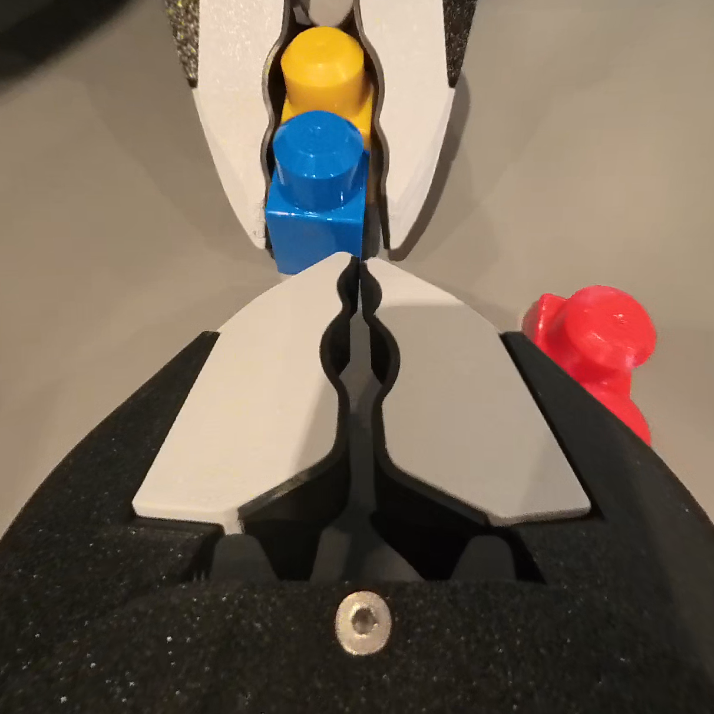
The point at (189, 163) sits 19.6 cm from the camera.
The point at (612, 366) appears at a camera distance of 13.4 cm.
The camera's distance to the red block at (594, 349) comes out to 13.4 cm.
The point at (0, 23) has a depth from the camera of 22.2 cm.
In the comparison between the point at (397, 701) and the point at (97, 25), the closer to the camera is the point at (397, 701).
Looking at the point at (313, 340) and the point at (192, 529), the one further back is the point at (313, 340).
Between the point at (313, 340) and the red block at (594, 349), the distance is 8.6 cm.
